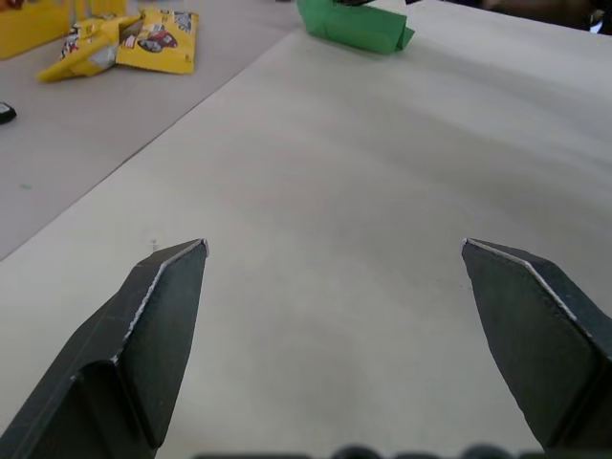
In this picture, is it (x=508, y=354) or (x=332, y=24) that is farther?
(x=332, y=24)

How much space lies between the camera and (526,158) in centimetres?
29.8

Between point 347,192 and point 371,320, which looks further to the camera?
point 347,192

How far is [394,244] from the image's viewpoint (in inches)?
8.52

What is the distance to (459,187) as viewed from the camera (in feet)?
0.853

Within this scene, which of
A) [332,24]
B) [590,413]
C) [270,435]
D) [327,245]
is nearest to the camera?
[590,413]

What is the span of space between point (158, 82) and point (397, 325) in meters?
0.307

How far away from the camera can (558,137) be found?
32.7 centimetres

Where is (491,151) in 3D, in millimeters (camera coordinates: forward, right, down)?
(301, 149, -62)

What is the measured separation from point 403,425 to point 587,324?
0.102m

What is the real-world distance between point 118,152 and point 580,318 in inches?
10.97

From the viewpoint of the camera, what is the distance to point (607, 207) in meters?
0.256

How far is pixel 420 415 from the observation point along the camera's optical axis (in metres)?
0.145

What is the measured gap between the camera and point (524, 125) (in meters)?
0.339

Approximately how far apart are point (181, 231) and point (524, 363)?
0.595 feet

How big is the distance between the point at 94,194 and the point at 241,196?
0.091 metres

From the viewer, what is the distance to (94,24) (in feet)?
1.084

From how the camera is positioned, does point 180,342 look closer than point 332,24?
Yes

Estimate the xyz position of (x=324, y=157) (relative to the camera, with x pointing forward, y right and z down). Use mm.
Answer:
(272, 14, -51)

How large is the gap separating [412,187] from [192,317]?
0.652 feet

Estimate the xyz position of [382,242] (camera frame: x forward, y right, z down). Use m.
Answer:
(0.217, 0.044, 0.008)

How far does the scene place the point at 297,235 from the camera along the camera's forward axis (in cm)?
21.6

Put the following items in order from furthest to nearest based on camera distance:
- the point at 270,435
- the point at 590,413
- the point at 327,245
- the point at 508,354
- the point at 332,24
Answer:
1. the point at 332,24
2. the point at 327,245
3. the point at 270,435
4. the point at 508,354
5. the point at 590,413
